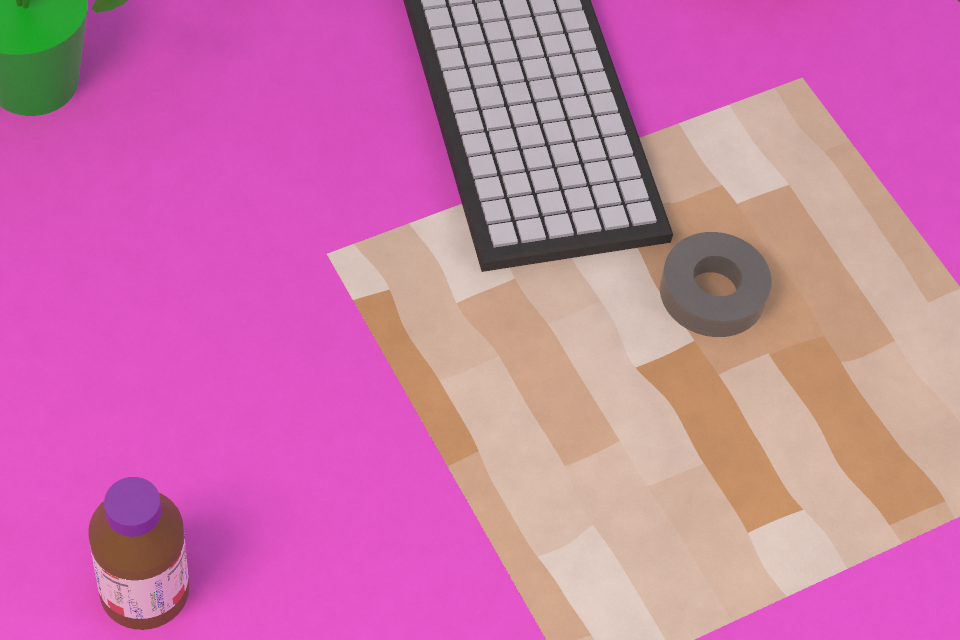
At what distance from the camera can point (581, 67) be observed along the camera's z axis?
1423mm

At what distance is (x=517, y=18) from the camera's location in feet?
4.750

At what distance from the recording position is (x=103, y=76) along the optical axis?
140.9cm

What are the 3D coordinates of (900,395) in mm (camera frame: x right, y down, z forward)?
(269, 48, 1314)

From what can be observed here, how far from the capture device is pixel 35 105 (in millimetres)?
1374

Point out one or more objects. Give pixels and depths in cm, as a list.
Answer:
- bottle (139, 555): 112.0 cm

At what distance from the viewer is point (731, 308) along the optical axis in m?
1.318

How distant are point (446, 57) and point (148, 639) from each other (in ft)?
1.532

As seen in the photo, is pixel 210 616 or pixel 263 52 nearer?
pixel 210 616

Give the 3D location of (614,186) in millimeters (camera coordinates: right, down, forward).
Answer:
(90, -89, 1368)

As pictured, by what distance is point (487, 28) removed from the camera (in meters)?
1.437

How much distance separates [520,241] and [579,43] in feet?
0.577

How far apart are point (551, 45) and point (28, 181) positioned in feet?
1.216

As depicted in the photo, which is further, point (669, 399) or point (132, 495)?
point (669, 399)

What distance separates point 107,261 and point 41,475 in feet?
0.527

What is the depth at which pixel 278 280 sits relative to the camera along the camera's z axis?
4.354 feet

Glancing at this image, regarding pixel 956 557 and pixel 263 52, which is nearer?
pixel 956 557

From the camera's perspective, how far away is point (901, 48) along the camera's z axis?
147.9 centimetres
